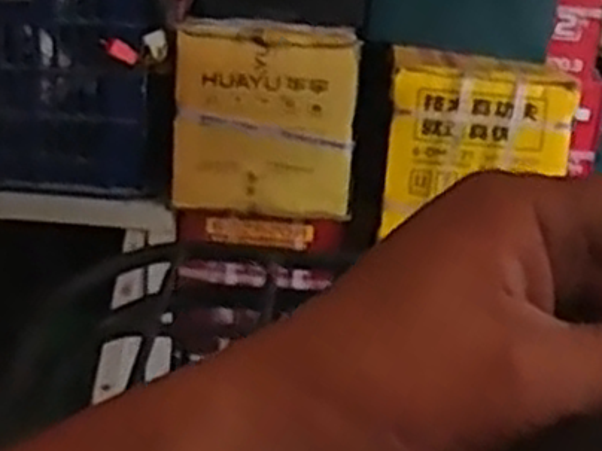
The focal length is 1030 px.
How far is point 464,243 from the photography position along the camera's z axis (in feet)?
0.923

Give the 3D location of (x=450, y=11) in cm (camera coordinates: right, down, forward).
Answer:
(18.4, -26.6, 125.7)

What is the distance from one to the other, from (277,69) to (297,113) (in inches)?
2.04

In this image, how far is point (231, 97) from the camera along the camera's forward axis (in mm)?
1072

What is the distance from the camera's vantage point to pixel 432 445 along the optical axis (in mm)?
265

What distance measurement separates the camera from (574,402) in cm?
26.6

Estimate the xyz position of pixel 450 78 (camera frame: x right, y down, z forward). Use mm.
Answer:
(155, -154, 1062)

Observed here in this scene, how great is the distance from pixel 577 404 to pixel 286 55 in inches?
32.70

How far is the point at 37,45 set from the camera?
1.073 metres

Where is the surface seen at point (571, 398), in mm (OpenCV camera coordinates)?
(67, 43, 265)

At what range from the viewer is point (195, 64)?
41.89 inches

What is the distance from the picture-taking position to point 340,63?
3.491 feet

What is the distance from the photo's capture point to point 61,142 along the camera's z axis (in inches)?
44.48

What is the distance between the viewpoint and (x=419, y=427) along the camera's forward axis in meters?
0.263

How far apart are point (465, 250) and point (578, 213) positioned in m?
0.038

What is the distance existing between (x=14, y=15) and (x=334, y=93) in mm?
348
